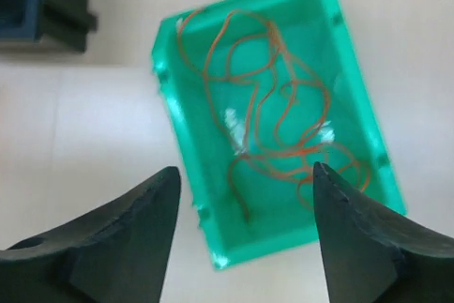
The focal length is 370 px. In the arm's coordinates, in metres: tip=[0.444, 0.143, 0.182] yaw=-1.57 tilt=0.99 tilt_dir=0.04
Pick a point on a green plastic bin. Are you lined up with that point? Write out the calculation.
Green plastic bin: pixel (304, 7)
Where the gripper would land if it went straight down: (266, 170)
Offset right in the image ≈ 0.032 m
Offset up in the image ≈ 0.120 m
Image right, in the arm's axes = (cos(yaw), sin(yaw)) = (cos(-1.57), sin(-1.57)) = (0.001, -1.000)
Image up, in the arm's axes = (-sin(yaw), cos(yaw)) = (1.000, 0.001)
Move = offset right * image right + offset up * image up = 0.032 * (0.001, -1.000) + 0.120 * (1.000, 0.001) = (0.120, -0.032) m
New position = tip + move = (0.444, 0.143) + (0.120, -0.032) = (0.564, 0.111) m
Length of the move = sqrt(0.120^2 + (-0.032)^2) = 0.124 m
Lined up (within 0.02 m)? 0.124 >= 0.02, so no
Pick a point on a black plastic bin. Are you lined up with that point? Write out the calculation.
Black plastic bin: pixel (18, 1)
Where the gripper would land if it went straight down: (266, 170)
Offset right in the image ≈ -0.212 m
Offset up in the image ≈ 0.147 m
Image right, in the arm's axes = (cos(yaw), sin(yaw)) = (cos(-1.57), sin(-1.57)) = (0.001, -1.000)
Image up, in the arm's axes = (-sin(yaw), cos(yaw)) = (1.000, 0.001)
Move = offset right * image right + offset up * image up = -0.212 * (0.001, -1.000) + 0.147 * (1.000, 0.001) = (0.147, 0.212) m
New position = tip + move = (0.444, 0.143) + (0.147, 0.212) = (0.591, 0.355) m
Length of the move = sqrt(0.147^2 + 0.212^2) = 0.258 m
Lined up (within 0.02 m)? 0.258 >= 0.02, so no
